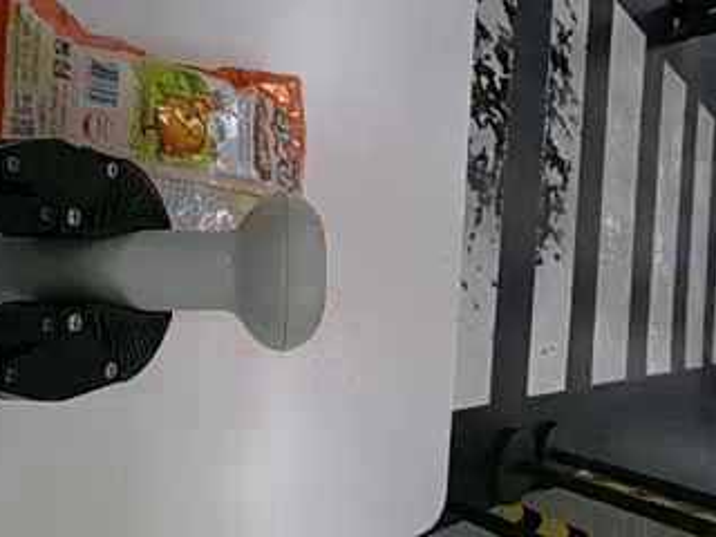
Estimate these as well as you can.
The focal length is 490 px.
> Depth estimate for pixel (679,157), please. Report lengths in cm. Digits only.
383.7
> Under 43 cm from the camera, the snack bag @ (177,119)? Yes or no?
yes
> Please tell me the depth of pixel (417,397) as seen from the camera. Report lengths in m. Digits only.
0.555
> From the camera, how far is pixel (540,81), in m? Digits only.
2.314
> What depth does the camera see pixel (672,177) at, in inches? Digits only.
147.0
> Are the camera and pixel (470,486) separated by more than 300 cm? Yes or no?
no
